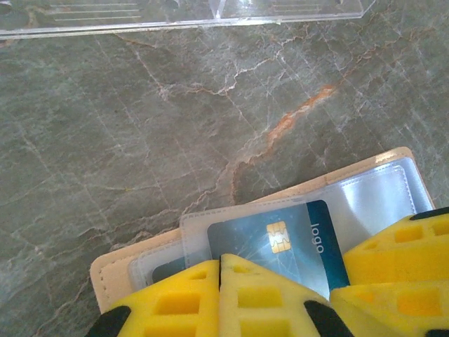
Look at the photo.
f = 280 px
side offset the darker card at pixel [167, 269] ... Left 0.02 m
